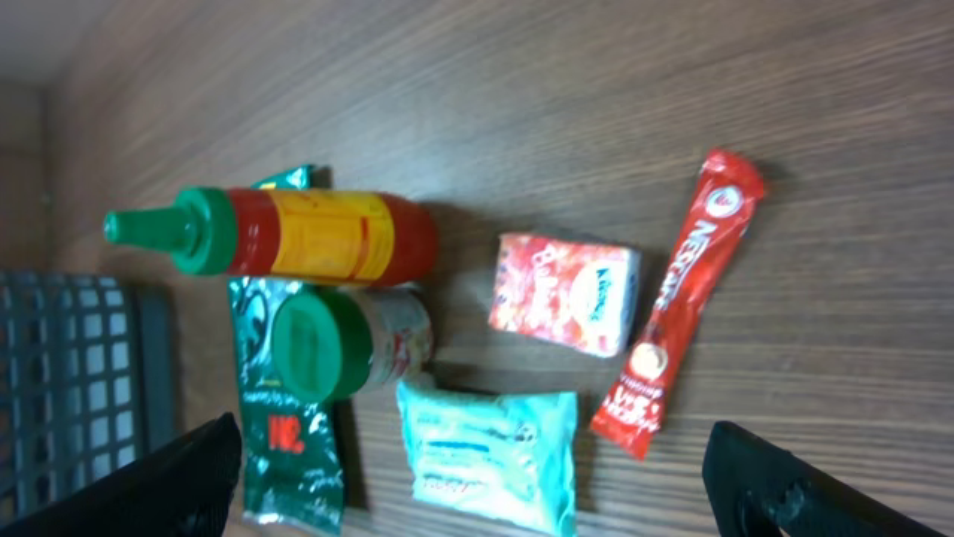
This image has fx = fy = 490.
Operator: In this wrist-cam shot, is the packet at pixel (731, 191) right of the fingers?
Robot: Yes.
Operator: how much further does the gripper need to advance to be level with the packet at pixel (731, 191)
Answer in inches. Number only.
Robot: 5.6
